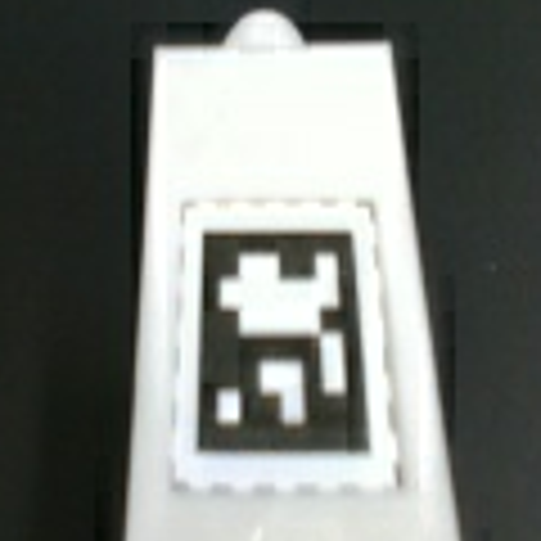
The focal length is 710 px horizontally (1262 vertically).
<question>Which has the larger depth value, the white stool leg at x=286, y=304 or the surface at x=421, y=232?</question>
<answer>The surface at x=421, y=232.</answer>
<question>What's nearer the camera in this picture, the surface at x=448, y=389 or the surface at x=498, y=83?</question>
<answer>The surface at x=448, y=389.</answer>
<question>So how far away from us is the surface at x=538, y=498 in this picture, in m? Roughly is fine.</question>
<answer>About 0.12 m.</answer>
